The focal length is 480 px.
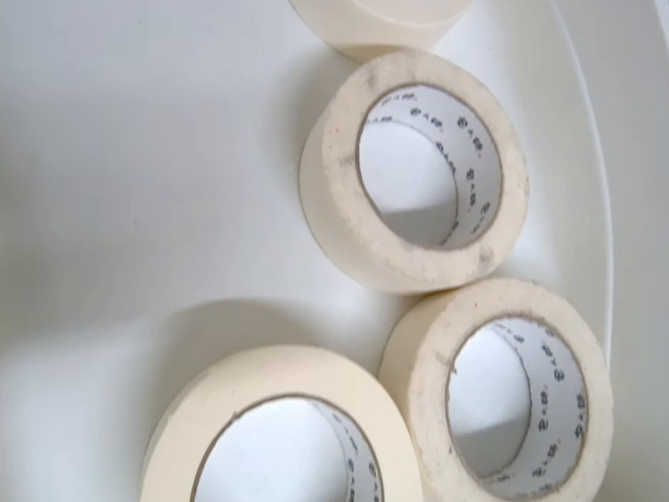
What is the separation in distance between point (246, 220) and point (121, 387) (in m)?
0.09

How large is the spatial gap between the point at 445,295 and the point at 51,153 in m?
0.19

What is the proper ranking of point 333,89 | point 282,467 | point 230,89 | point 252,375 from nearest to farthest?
1. point 252,375
2. point 282,467
3. point 230,89
4. point 333,89

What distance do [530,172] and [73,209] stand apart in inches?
10.03

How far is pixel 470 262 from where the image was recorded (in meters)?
0.24

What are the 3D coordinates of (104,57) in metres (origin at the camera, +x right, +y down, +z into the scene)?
(-0.111, -0.086, 0.231)

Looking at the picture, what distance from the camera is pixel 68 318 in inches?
7.98

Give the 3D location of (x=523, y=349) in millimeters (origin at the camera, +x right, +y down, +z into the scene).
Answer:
(104, 52, 275)

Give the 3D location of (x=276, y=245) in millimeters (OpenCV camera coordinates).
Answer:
(-30, -2, 244)

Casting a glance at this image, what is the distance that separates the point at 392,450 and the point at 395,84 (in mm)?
161

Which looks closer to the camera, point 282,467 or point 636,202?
point 282,467

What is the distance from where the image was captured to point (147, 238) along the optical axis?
0.728 ft

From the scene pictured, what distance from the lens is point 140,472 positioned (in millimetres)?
187

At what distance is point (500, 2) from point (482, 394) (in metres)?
0.22

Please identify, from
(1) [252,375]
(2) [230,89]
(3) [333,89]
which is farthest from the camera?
(3) [333,89]

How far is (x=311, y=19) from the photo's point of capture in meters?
0.27

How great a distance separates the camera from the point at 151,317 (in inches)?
8.48

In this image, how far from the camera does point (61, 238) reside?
0.682 ft

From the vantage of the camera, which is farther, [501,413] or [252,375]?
[501,413]

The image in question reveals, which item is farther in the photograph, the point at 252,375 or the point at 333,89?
the point at 333,89

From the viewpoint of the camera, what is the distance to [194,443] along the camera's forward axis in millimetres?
179

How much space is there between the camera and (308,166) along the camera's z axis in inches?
9.42

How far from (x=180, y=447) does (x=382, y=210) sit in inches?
6.09
